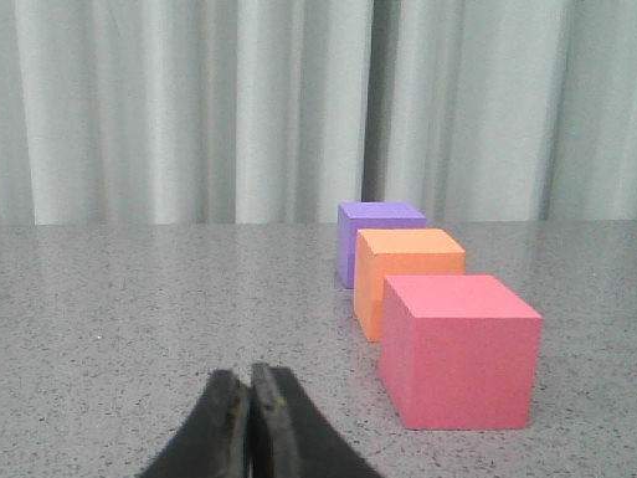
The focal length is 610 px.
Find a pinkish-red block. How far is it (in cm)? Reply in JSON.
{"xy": [461, 338], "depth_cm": 28.5}
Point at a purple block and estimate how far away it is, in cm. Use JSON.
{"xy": [355, 216], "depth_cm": 48.1}
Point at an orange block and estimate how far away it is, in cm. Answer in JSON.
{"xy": [425, 251], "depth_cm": 38.0}
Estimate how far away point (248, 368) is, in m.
0.36
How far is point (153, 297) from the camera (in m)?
0.47
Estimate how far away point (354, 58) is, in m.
0.67
